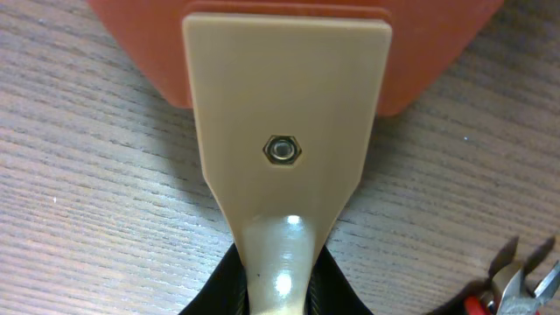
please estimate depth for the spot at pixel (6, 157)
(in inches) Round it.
3 in
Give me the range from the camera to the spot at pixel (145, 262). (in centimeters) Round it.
10 cm
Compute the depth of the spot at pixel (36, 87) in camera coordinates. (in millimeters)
67 mm
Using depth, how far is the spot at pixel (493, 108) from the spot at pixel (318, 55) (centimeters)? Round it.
5 cm
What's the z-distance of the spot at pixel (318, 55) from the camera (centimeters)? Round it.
5 cm
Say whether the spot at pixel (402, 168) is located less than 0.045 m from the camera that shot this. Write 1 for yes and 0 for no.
0
